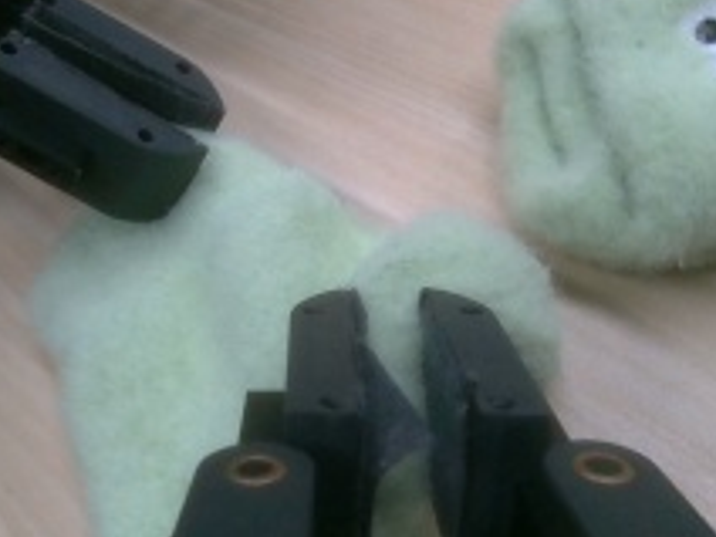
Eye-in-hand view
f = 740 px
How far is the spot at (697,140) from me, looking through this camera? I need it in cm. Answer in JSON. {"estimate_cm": 12.0}
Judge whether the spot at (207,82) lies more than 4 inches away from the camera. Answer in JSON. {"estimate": true}
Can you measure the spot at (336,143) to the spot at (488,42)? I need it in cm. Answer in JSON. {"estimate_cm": 4.5}
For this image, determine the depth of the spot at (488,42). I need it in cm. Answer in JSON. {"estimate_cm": 18.2}
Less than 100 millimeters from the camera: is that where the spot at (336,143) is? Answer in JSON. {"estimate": false}
